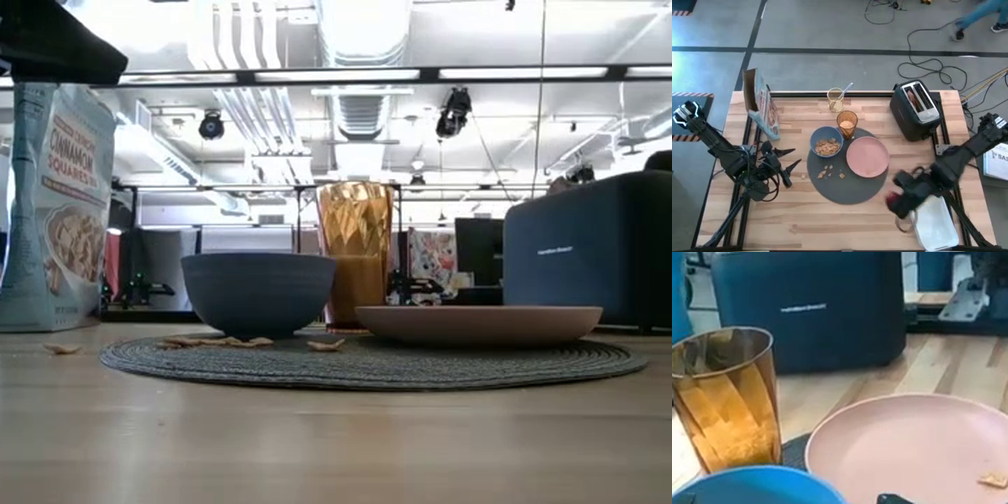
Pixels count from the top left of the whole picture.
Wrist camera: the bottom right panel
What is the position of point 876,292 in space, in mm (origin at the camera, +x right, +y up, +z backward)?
(40, 101, -592)

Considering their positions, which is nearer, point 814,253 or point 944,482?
point 944,482

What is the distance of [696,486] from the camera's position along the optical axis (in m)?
0.34

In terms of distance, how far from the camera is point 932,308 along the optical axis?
770 millimetres

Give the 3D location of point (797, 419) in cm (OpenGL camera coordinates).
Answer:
(-5.1, -4.9, -55.2)

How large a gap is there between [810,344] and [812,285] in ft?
0.25

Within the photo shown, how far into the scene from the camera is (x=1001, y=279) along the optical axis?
2.237 feet

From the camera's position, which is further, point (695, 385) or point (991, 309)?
point (991, 309)

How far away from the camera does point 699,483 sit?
33.7 cm

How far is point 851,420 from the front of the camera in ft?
1.65

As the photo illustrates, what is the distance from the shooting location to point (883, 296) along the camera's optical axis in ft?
1.96

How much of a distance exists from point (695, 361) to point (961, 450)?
0.26 m

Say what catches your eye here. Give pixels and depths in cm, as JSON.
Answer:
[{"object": "black toaster", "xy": [812, 269], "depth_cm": 58.2}]

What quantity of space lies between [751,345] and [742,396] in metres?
0.06

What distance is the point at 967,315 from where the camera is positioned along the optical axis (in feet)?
2.37

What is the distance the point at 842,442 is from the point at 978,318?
329 millimetres

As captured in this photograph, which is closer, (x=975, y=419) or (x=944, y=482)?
(x=944, y=482)

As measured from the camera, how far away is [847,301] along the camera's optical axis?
1.957 feet
